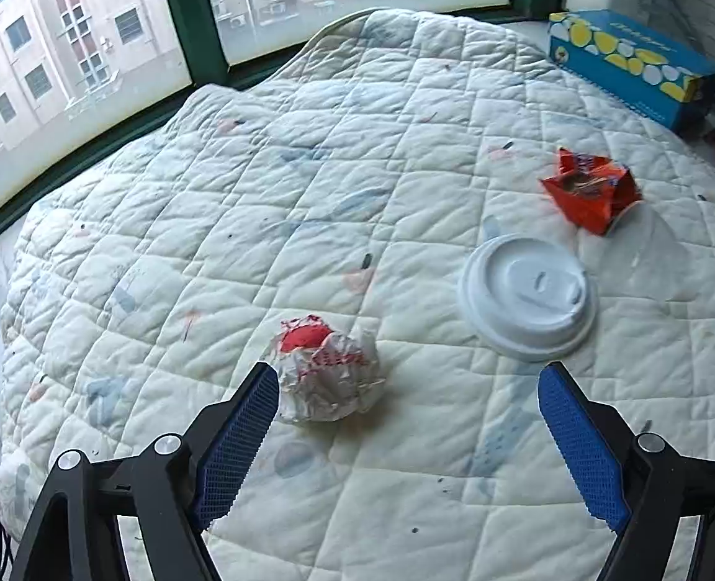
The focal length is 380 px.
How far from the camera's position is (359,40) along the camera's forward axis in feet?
1.478

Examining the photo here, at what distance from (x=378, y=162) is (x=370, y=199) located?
0.048 metres

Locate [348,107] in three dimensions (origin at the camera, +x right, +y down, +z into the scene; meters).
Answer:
(-0.014, -0.202, 0.391)

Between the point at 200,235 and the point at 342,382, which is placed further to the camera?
the point at 200,235

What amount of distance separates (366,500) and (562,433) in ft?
0.423

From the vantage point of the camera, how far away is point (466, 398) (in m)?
0.205

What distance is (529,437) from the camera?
7.28 inches

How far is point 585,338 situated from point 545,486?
98mm

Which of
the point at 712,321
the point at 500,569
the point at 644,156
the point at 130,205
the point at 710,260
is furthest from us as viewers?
the point at 130,205

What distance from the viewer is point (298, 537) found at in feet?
0.572

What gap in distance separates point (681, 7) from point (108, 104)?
1348mm

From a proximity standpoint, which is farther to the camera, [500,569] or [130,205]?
[130,205]

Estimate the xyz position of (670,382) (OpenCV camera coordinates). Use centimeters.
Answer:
(19.7, 6.4, 17.9)

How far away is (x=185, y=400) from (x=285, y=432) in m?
0.074

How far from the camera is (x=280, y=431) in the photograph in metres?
0.210

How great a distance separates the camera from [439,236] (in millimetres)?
271

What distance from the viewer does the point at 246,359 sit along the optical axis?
23.9cm

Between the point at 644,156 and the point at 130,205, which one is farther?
the point at 130,205

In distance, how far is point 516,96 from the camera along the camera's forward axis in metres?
0.368

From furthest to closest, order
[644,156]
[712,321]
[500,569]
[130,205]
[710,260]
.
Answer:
1. [130,205]
2. [644,156]
3. [710,260]
4. [712,321]
5. [500,569]

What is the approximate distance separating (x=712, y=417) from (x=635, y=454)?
19.9 cm

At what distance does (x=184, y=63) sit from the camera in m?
0.442

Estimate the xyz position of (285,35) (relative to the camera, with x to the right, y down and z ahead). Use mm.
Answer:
(-122, -385, 484)
